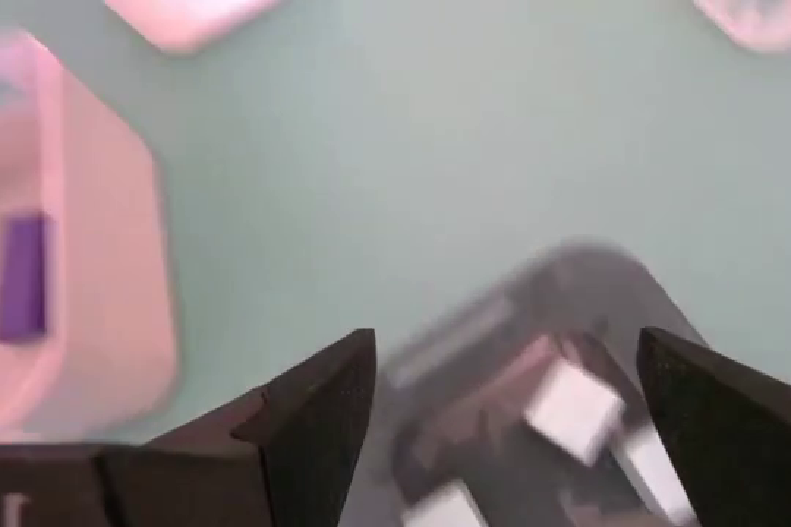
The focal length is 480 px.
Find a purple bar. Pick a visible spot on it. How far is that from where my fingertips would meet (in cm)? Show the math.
Where the fingertips would meet: at (505, 346), depth ≈ 10.9 cm
Purple bar: at (19, 316), depth ≈ 26.0 cm
Forward = object depth - fingertip depth = 26.0 - 10.9 = 15.1 cm
Right of the fingertips ≈ -25.4 cm
Down from the fingertips ≈ 1.0 cm
Distance = √(forward² + right² + down²) = √(15.1² + (-25.4)² + 1.0²) = 29.6 cm
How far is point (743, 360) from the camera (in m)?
0.22
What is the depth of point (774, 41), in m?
0.27
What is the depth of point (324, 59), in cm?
30.4
